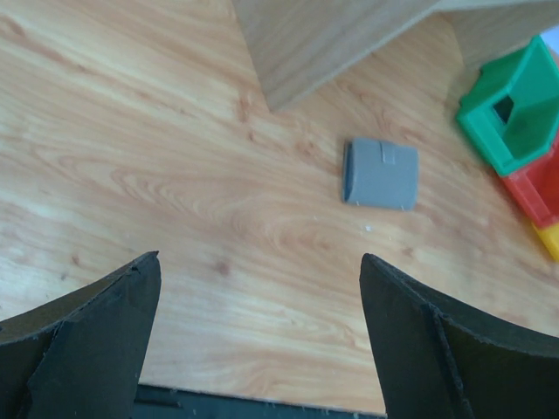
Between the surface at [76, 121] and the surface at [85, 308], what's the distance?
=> Straight line: 285 mm.
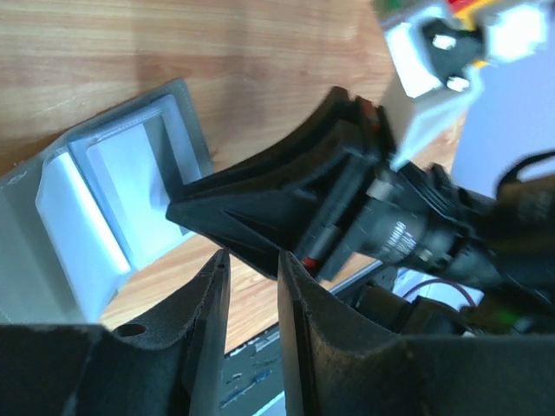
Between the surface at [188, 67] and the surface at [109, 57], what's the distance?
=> Straight line: 50 mm.
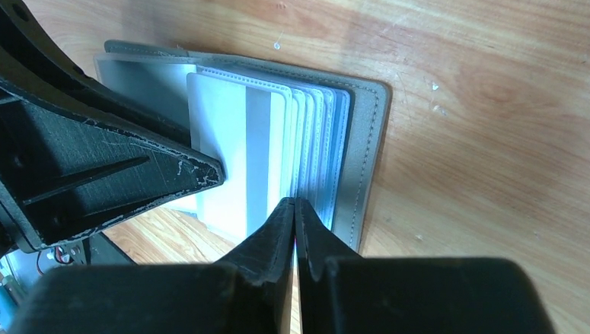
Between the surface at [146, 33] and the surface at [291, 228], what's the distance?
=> Straight line: 154 mm.
